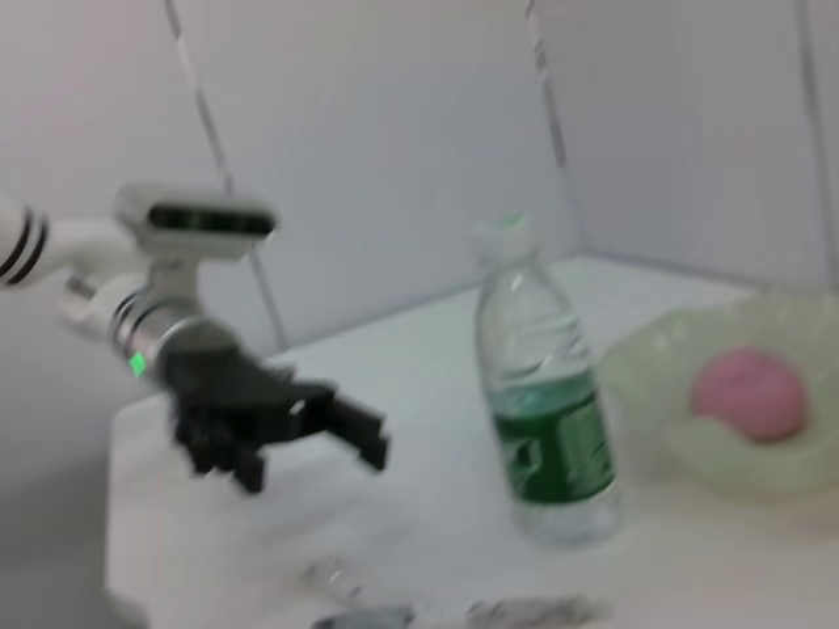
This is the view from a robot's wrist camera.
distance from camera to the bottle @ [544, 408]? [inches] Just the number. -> 15.7
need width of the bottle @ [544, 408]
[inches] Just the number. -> 2.3
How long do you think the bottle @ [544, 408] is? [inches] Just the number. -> 6.9
